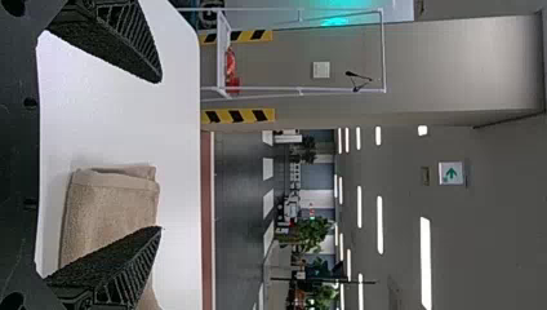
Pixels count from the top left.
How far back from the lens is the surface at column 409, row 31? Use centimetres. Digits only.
205.1
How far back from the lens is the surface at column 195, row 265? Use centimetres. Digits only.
58.2
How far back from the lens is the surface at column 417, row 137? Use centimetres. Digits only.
417.0
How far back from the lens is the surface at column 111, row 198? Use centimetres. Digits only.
32.4
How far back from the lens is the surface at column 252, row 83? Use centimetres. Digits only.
218.0
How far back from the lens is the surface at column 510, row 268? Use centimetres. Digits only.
228.3
